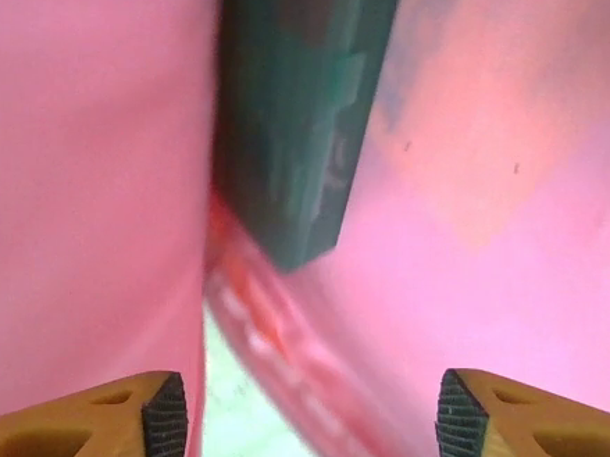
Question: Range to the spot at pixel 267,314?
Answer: Around 0.256m

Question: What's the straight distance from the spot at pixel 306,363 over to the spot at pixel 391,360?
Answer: Around 0.044m

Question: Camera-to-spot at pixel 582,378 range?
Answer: Around 0.151m

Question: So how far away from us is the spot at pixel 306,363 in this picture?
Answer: Around 0.246m

